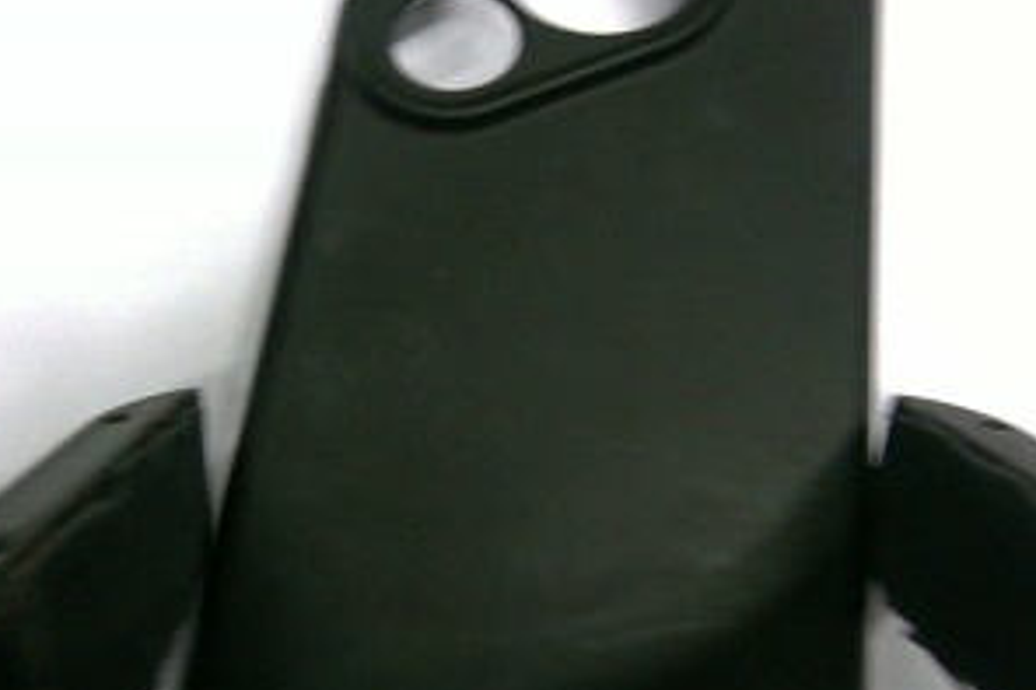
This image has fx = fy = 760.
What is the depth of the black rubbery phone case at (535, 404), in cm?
8.8
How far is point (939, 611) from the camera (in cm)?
7.7
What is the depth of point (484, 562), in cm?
8.6
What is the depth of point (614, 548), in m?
0.086
